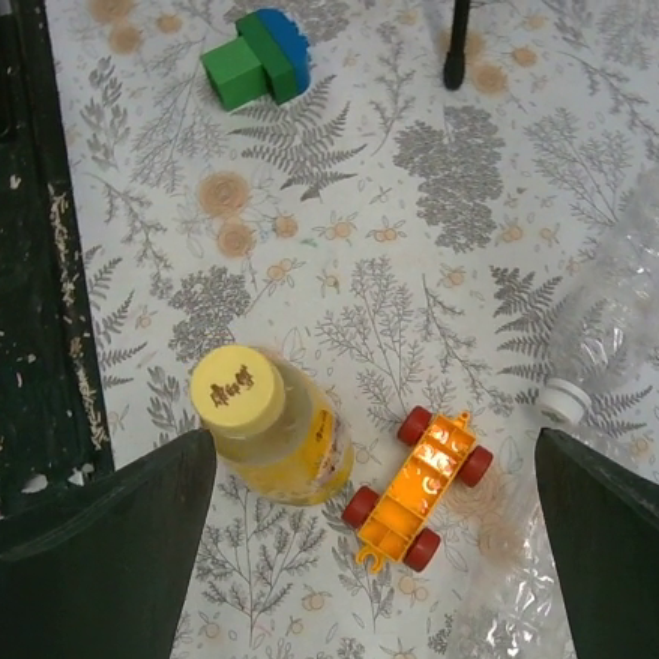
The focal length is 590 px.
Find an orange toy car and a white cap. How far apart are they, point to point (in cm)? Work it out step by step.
Orange toy car: at (391, 521), depth ~ 37.8 cm
White cap: at (562, 401), depth ~ 37.3 cm
Gap across the image ~ 13.3 cm
Depth gap = 37.8 - 37.3 = 0.5 cm
Distance = sqrt(gap across the image**2 + depth gap**2) = sqrt(13.3**2 + 0.5**2) = 13.3 cm
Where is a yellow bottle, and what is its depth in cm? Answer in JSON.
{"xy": [278, 428], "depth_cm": 21.2}
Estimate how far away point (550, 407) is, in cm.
37.5
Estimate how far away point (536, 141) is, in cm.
47.4
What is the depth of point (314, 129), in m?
0.475
